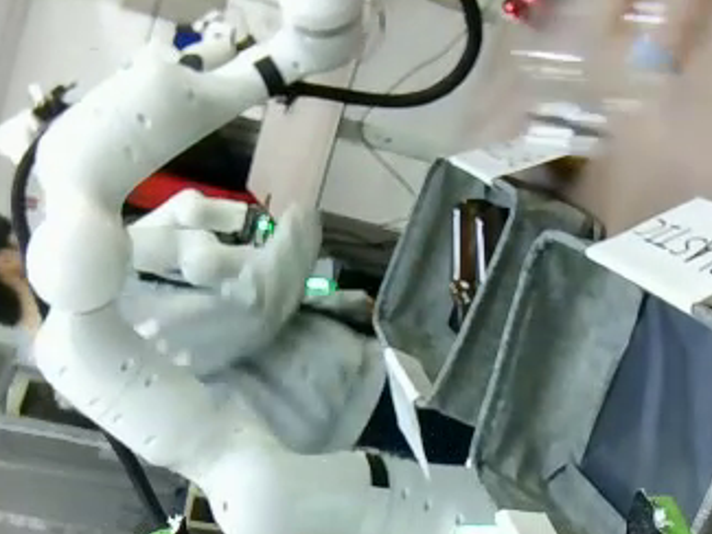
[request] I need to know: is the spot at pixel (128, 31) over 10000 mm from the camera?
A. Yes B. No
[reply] B. No
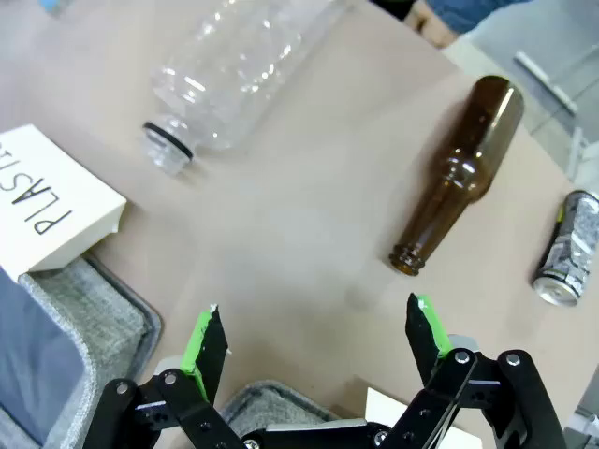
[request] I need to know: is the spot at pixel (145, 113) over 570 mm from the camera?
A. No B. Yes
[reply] A. No
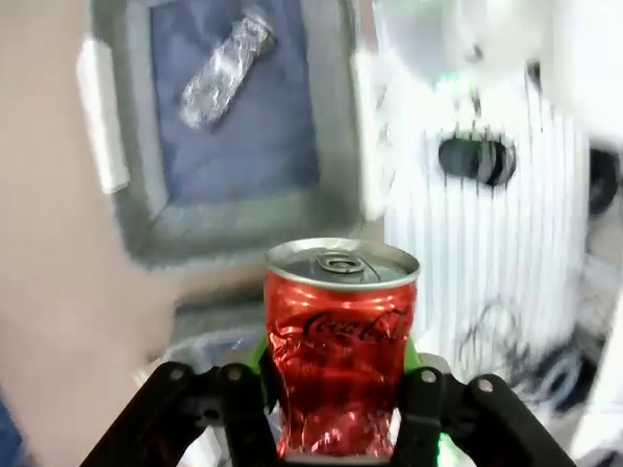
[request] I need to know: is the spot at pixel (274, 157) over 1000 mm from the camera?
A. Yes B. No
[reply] B. No
